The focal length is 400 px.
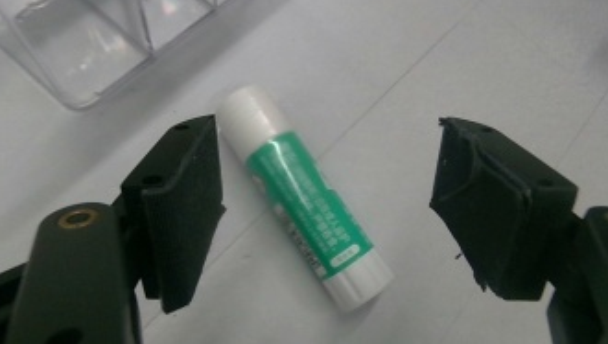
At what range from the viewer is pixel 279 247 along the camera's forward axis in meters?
0.169

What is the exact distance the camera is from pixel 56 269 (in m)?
0.063

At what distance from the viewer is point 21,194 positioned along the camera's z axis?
0.514ft

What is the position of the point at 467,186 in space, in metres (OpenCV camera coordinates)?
(0.040, 0.004, 0.098)

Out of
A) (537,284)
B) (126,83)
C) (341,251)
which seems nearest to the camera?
(537,284)

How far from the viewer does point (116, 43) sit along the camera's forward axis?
0.189 m

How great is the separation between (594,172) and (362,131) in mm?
134

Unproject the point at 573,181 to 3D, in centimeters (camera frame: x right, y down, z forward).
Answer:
(14.5, 0.5, 21.4)

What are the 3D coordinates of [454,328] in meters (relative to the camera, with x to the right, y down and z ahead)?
(0.065, 0.068, 0.170)

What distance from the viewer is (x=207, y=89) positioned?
189 millimetres

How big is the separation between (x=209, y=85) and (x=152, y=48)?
0.033 m

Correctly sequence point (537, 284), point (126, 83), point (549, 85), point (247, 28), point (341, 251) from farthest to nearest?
1. point (549, 85)
2. point (247, 28)
3. point (126, 83)
4. point (341, 251)
5. point (537, 284)

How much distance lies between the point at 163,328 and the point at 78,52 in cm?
13.0

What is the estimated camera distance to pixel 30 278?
6.1cm

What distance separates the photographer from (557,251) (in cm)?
8.0

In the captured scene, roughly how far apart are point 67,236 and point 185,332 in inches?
3.69

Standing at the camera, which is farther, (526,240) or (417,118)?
(417,118)

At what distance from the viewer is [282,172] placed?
156 millimetres

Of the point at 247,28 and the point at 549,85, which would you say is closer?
the point at 247,28

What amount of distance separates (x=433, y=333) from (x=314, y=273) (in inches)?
2.25

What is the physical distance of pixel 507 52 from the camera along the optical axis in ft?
0.782

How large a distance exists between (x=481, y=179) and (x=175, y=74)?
0.485ft

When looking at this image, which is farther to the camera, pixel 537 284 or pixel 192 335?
pixel 192 335
